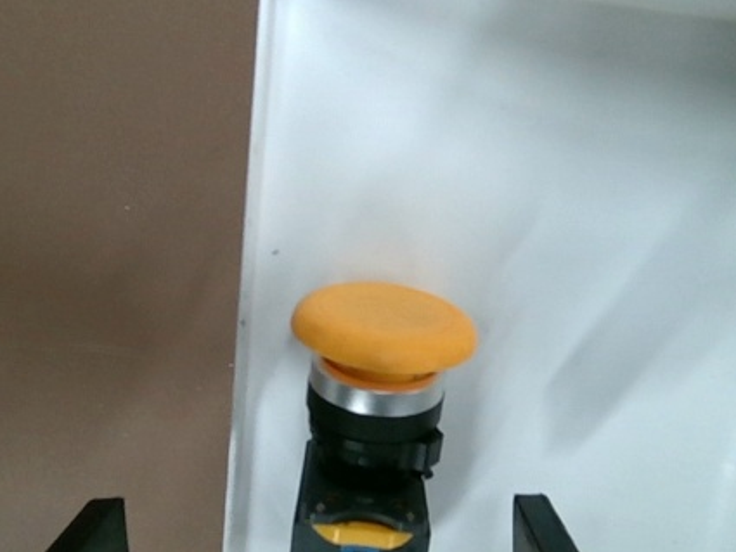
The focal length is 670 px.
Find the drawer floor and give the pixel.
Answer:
(638, 194)

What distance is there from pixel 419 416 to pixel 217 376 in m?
0.175

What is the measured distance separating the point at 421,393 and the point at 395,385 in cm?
1.2

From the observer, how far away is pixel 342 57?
0.290 metres

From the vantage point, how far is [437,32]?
28.7 centimetres

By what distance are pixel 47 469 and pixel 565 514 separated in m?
0.323

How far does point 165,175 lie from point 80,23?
8.8 centimetres

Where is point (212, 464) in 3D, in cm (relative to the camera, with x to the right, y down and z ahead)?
(-10.0, 12.1, 43.1)

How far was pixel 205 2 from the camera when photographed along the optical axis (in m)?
0.339

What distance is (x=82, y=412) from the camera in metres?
0.417

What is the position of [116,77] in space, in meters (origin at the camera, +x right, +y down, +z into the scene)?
(-0.133, -0.105, 0.351)

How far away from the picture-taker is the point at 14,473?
43.2 centimetres

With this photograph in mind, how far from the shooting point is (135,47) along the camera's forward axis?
0.346 metres

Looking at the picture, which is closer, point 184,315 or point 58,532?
point 184,315

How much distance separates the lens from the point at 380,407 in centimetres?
27.1

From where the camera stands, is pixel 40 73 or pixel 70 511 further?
pixel 70 511

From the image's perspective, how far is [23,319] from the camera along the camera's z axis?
396 mm

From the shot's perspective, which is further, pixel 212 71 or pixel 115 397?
pixel 115 397
